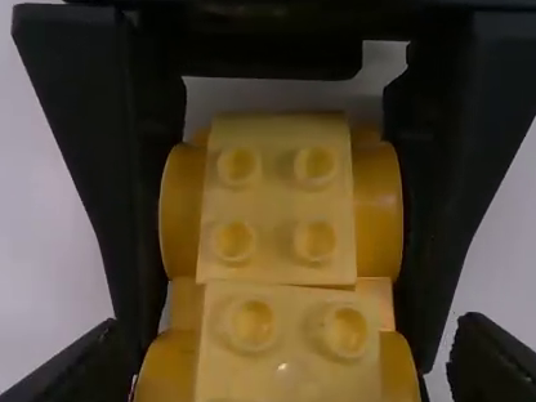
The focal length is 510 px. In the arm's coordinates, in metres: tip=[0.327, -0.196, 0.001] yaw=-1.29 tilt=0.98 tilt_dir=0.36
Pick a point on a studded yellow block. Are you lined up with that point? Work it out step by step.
Studded yellow block: at (287, 375)
Where the gripper would land if lowered straight down: (291, 344)
Gap right in the picture: about 0.000 m
Gap up in the picture: about -0.006 m
Picture right, in the arm's axes = (cos(yaw), sin(yaw)) = (cos(-1.29), sin(-1.29)) = (0.277, -0.961)
Picture up, in the arm's axes = (-sin(yaw), cos(yaw)) = (0.961, 0.277)
Move = gap right * picture right + gap up * picture up = 0.000 * (0.277, -0.961) + (-0.006) * (0.961, 0.277) = (-0.006, -0.002) m
New position = tip + move = (0.327, -0.196) + (-0.006, -0.002) = (0.321, -0.198) m
Distance to move = sqrt((-0.006)^2 + (-0.002)^2) = 0.006 m
Lined up (within 0.02 m)? 0.006 < 0.02, so yes
